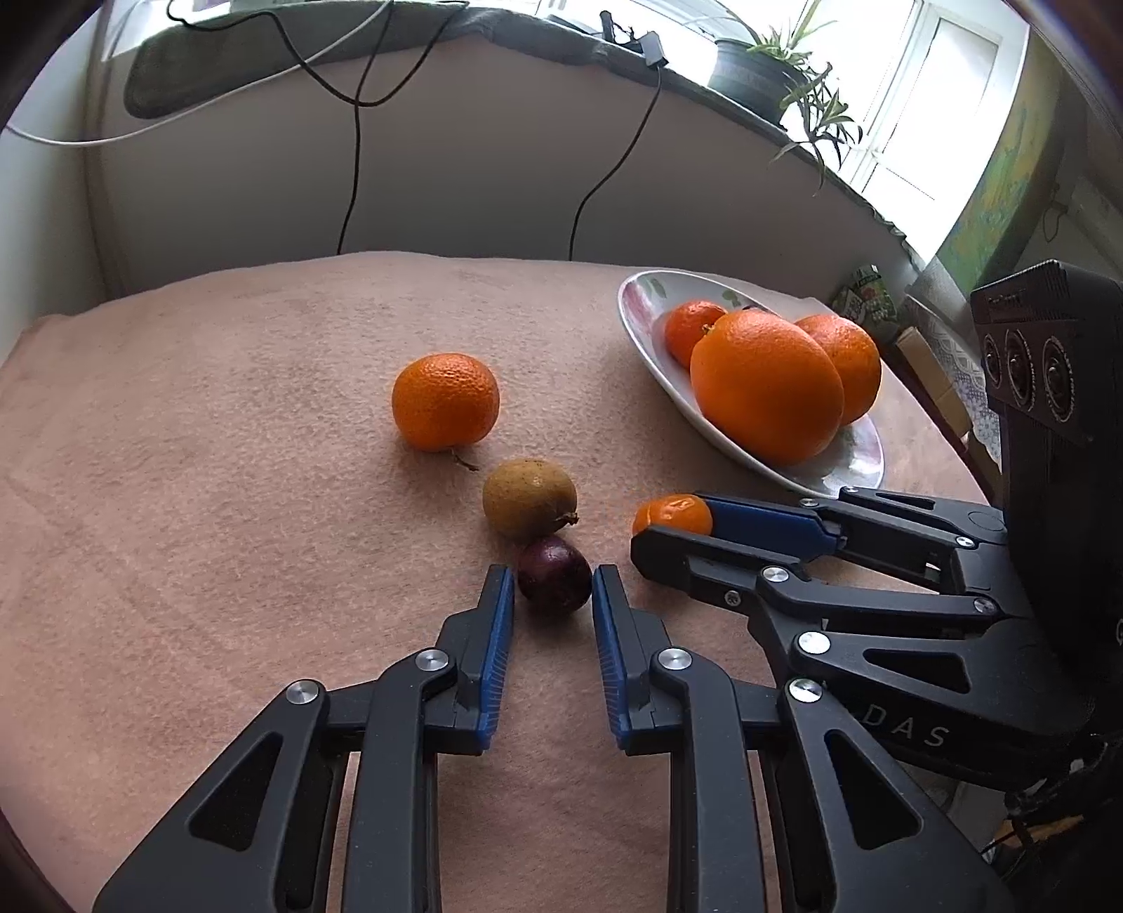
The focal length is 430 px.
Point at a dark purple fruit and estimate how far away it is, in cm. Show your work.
Location: (553, 574)
Endpoints: (533, 542), (574, 612)
Size in pixels = √((574 - 533)² + (612 - 542)²) = 81 px
Actual size ≈ 2.4 cm
Distance = focal length × actual size / size in pixels = 430 × 2.4 / 81 = 12.7 cm
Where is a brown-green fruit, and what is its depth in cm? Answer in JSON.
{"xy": [528, 497], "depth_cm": 12.6}
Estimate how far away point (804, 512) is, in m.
0.129
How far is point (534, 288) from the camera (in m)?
0.247
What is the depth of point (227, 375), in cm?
14.4
